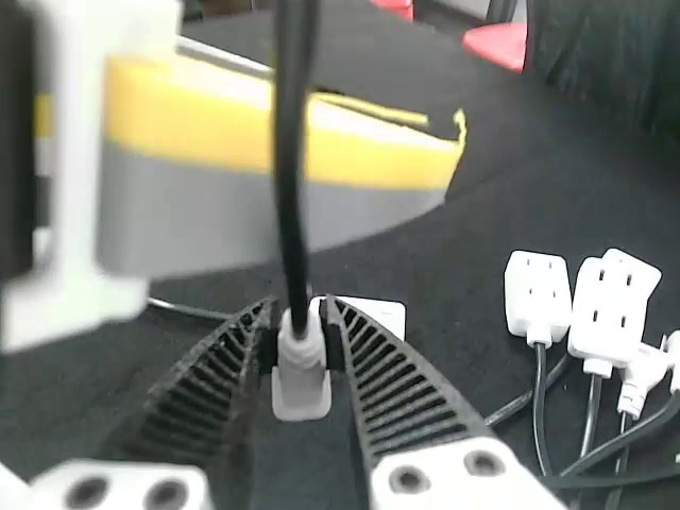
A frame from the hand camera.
How far would I have to move to get from the white plug at pixel [300, 377] to the spot at [187, 300] in a straight line in inches? Answer in a sentence.
=> Taking depth into account, the white plug at pixel [300, 377] and the spot at [187, 300] are 6.9 inches apart.
In this picture, how far from the camera is the white plug at pixel [300, 377] in inches? Answer in a sentence.
=> The estimated depth of the white plug at pixel [300, 377] from the camera is 4.8 inches.
What's farther from the viewpoint: the spot at [463, 122] or the spot at [598, 324]? Answer in a sentence.
=> Out of the spot at [463, 122] and the spot at [598, 324], the one further from the camera is the spot at [463, 122].
camera to the spot at [37, 409] longer than camera to the spot at [187, 300]? Write 1 for yes and 0 for no.
=> 0
How far apart, point to point, are the spot at [598, 324] and the spot at [322, 135] in inches? Answer in a sentence.
=> The 3D distance between the spot at [598, 324] and the spot at [322, 135] comes to 8.2 inches.
